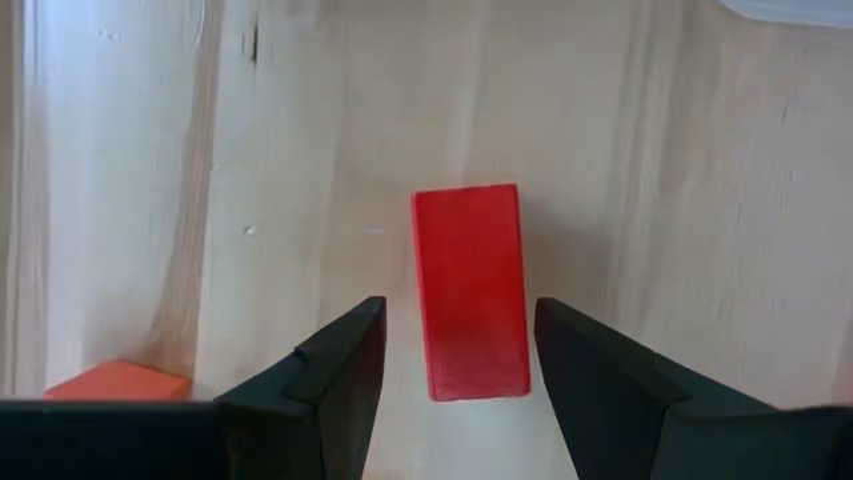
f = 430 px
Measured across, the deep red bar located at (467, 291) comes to 2.9 centimetres.
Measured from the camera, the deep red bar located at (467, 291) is 11.9 centimetres away.
